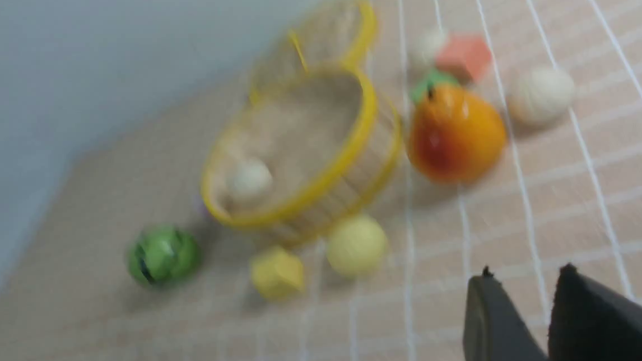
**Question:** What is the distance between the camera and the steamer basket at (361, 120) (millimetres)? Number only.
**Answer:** 447

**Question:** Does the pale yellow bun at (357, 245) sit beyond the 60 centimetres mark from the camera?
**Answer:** nope

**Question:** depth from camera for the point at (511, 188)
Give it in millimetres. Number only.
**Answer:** 387

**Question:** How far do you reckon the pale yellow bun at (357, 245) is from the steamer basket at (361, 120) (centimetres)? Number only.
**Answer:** 11.3

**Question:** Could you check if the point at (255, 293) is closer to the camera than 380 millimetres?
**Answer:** nope

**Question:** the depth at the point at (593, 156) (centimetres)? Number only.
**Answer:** 36.1

